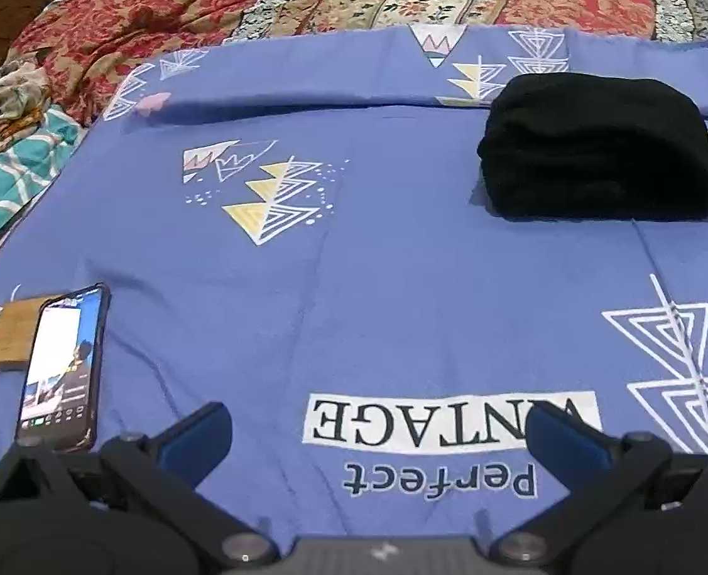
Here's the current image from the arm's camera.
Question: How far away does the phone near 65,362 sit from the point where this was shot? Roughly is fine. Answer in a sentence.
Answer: The phone near 65,362 has a depth from the camera of 305 millimeters.

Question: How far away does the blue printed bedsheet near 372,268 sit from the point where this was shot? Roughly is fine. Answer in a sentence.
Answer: The blue printed bedsheet near 372,268 has a depth from the camera of 337 millimeters.

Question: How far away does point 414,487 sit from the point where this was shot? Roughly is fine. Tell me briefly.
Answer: Point 414,487 has a depth from the camera of 217 millimeters.

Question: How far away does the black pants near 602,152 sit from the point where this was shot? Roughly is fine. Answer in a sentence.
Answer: The black pants near 602,152 have a depth from the camera of 308 millimeters.

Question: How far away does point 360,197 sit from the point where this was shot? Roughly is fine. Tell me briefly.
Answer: Point 360,197 has a depth from the camera of 405 millimeters.

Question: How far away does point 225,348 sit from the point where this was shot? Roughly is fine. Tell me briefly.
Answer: Point 225,348 has a depth from the camera of 302 millimeters.

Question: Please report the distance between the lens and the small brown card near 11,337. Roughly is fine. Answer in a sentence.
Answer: The scene depth at the small brown card near 11,337 is 347 millimeters.

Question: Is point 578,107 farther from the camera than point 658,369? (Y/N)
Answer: Y.

